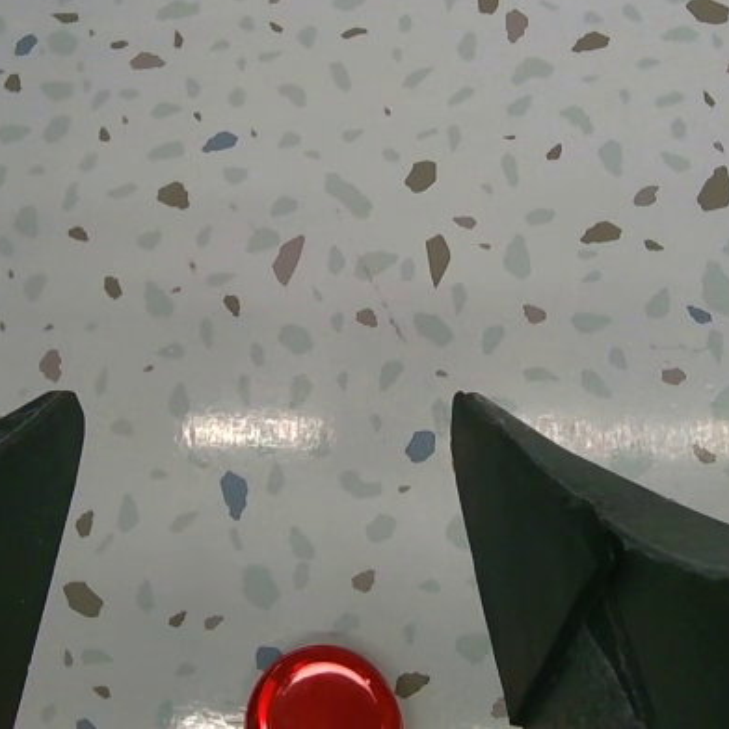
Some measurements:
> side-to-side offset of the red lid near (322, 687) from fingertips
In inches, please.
0.6 in right.
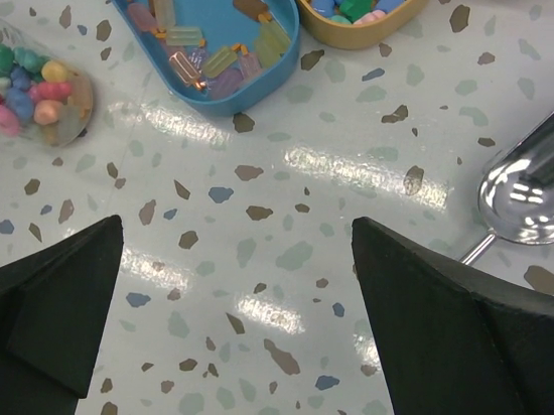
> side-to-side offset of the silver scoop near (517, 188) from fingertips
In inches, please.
6.9 in right.
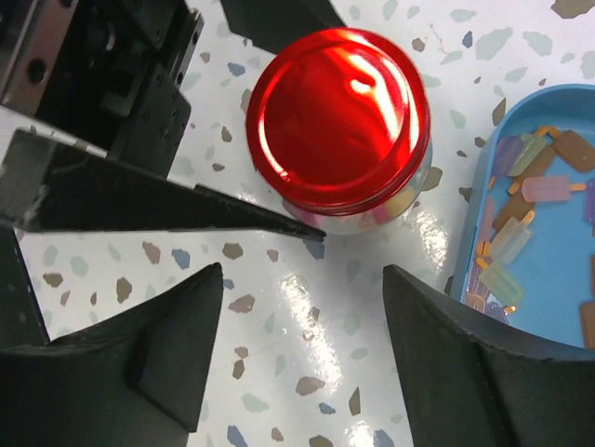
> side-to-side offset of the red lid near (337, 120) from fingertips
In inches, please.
0.5 in right.
